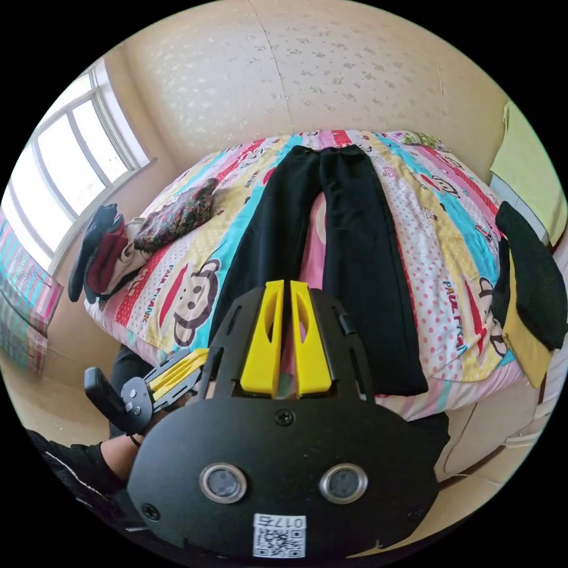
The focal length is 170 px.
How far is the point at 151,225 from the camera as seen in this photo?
0.545 m

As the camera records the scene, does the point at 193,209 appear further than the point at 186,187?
No

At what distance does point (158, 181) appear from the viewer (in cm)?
120.9

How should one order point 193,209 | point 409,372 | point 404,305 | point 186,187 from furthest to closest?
point 186,187 > point 193,209 > point 404,305 > point 409,372

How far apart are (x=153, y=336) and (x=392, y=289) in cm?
50.8

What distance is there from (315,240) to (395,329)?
0.256 meters

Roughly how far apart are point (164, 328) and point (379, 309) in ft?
1.413

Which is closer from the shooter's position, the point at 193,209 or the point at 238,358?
the point at 238,358

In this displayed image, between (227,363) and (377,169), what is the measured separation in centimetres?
78.5

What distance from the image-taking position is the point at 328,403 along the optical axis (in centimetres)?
4.8

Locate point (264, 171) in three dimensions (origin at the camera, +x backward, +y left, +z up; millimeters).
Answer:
(-625, 81, 520)

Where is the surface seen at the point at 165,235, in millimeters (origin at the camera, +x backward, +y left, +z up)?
(-484, 412, 190)

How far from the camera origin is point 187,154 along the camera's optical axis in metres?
1.259

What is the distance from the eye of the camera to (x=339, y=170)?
0.477 metres

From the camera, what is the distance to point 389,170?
0.474 metres

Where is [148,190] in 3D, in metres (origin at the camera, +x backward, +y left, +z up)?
(-1.130, 1.321, 0.976)

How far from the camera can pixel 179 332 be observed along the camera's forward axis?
0.977 feet

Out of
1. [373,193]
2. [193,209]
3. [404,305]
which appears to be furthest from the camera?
[193,209]

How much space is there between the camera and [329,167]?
48.9cm

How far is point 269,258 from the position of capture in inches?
13.29

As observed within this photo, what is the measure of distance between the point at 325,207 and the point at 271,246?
218mm

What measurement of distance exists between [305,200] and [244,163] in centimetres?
64.7
